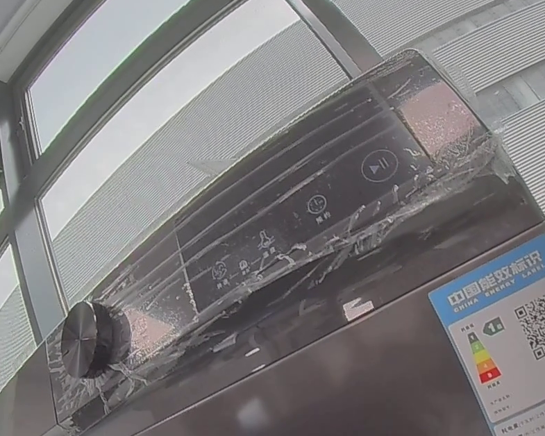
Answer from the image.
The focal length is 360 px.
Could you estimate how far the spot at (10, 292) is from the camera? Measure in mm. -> 1596 mm
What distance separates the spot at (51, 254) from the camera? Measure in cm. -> 153 cm
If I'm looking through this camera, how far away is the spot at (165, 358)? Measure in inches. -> 9 in
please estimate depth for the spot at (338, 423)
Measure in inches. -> 7 in
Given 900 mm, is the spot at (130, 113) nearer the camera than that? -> No
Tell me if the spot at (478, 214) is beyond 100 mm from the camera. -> Yes
